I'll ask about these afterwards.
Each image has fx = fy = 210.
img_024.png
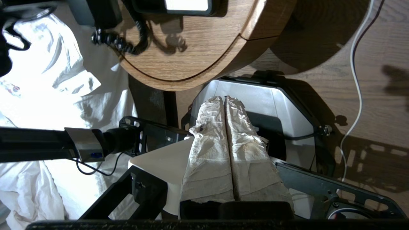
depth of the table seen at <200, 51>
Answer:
I'd estimate 12.9 inches.
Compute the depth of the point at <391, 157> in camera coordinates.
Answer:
29.5 inches, roughly.
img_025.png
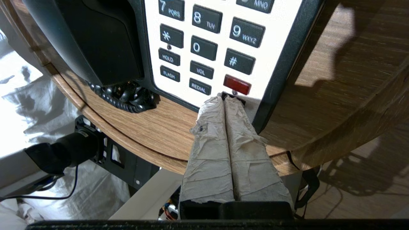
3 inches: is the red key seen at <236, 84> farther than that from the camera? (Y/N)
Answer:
Y
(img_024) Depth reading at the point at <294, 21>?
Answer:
Close to 30.5 inches.
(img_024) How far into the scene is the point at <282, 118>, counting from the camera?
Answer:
That's 25.4 inches.
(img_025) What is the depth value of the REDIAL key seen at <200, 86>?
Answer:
Roughly 4.8 inches from the viewpoint.
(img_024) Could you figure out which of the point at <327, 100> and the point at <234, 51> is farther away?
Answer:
That would be the point at <327, 100>.
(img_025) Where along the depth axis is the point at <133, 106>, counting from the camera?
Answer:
Around 7.9 inches.
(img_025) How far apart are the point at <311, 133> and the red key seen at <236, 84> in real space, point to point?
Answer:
The distance is about 2.8 inches.
